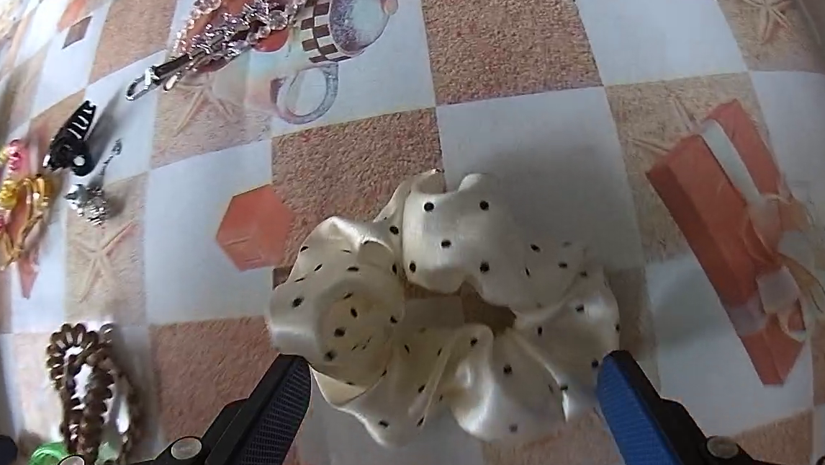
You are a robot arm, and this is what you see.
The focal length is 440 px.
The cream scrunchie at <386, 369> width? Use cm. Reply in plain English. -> The true width of the cream scrunchie at <386, 369> is 9 centimeters.
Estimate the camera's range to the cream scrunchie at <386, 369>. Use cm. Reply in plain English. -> From where the picture was taken, the cream scrunchie at <386, 369> is about 12 centimeters away.
